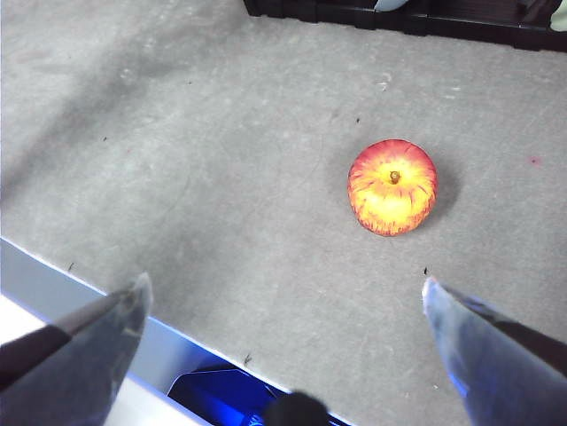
**Question:** Does the apple located at column 392, row 185 measure less than 53 millimetres from side to side?
**Answer:** No.

**Question:** What's the distance to the apple located at column 392, row 185 from the camera position in mm?
**Answer:** The camera is 298 millimetres from the apple located at column 392, row 185.

